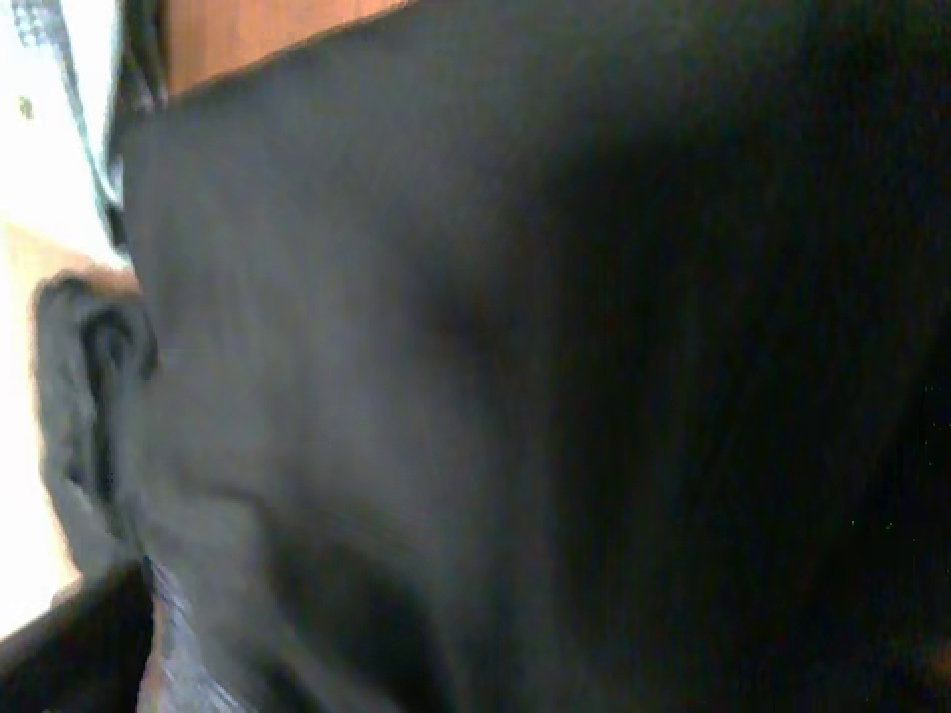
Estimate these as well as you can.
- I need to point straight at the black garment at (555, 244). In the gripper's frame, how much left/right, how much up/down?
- 1.9 centimetres to the right, 4.8 centimetres up
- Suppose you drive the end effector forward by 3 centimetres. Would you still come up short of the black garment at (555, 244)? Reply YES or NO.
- NO
